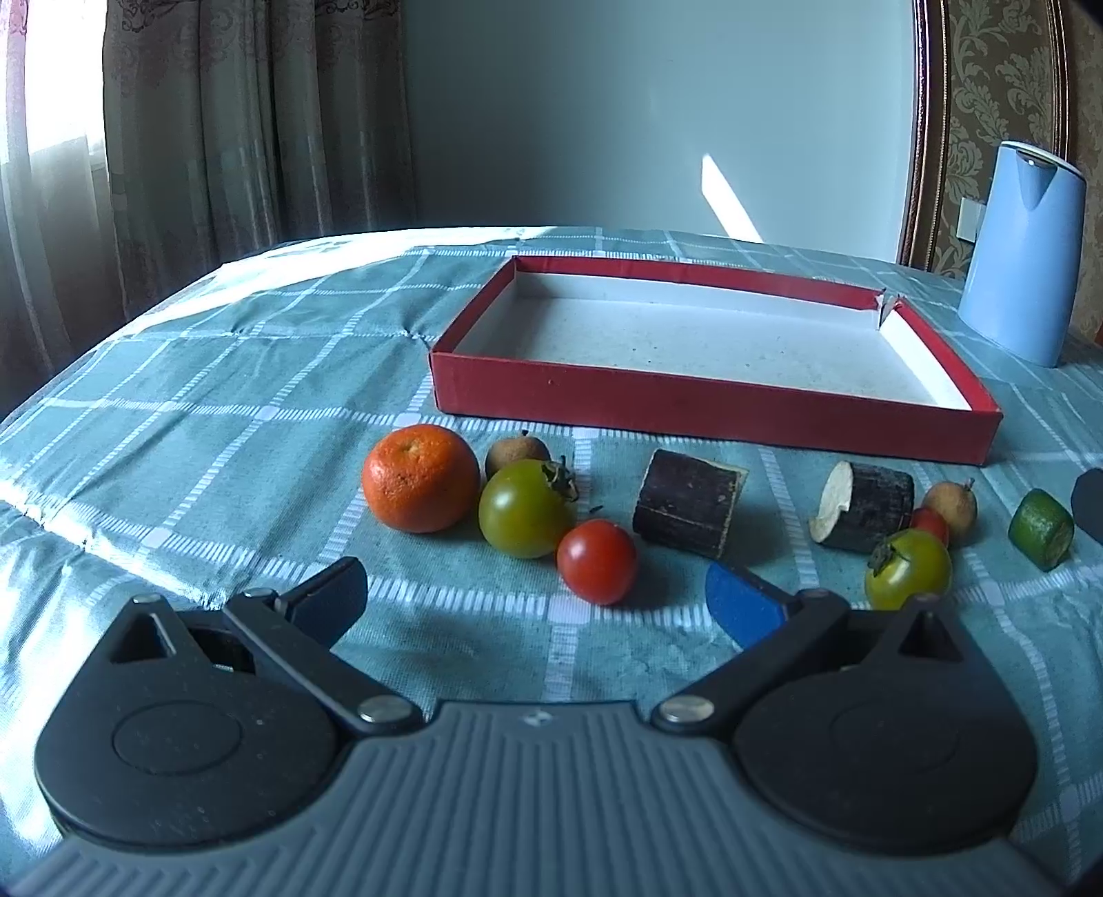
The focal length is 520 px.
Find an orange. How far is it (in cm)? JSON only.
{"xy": [419, 477], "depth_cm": 17.6}
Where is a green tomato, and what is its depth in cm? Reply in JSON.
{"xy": [526, 515], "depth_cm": 16.4}
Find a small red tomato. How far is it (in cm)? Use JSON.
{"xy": [595, 555], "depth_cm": 15.4}
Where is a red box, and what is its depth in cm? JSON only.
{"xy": [653, 347], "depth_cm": 31.6}
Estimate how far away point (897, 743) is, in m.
0.041
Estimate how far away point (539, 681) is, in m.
0.137
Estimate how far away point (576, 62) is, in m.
0.939
